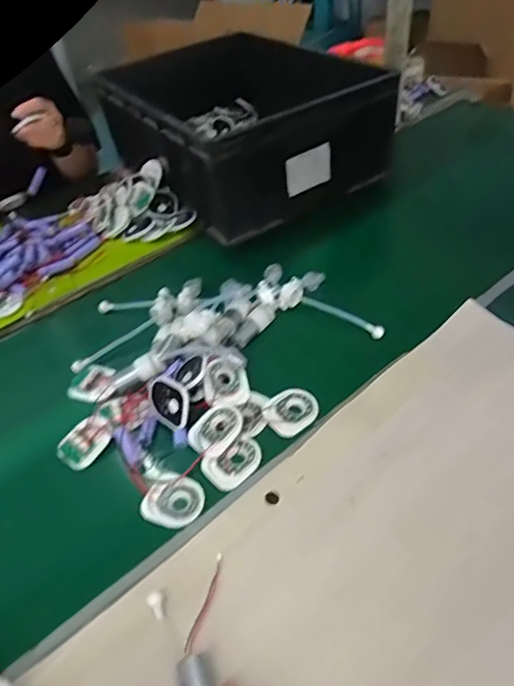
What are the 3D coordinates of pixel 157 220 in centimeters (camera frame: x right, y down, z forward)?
(-16.4, -20.2, 83.6)

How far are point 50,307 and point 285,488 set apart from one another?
45.1 cm

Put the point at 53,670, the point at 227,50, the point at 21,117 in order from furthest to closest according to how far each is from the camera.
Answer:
1. the point at 227,50
2. the point at 21,117
3. the point at 53,670

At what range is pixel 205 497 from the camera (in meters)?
0.49

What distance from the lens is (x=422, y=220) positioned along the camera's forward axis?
135.4 centimetres

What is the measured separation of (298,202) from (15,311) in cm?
46.5

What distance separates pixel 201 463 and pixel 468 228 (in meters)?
1.03

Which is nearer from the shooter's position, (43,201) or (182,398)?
(182,398)

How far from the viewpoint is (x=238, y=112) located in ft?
3.71

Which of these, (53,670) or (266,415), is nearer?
(53,670)

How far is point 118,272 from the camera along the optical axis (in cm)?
77.4

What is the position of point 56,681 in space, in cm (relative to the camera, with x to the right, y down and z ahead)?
(-14.8, 24.9, 37.2)

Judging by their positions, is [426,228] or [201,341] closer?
[201,341]

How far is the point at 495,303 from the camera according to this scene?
0.65m

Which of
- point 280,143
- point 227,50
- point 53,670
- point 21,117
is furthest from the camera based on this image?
point 227,50

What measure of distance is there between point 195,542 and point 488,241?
1092mm

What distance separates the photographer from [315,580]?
0.43 m

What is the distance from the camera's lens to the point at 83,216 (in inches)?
35.15

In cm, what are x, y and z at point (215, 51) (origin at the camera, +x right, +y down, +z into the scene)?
(-8.7, -60.9, 105.7)

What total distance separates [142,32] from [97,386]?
81.41 inches

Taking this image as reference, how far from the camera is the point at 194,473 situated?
0.51 metres

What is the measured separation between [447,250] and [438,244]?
3.0 centimetres

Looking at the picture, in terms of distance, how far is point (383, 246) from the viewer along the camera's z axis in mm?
919
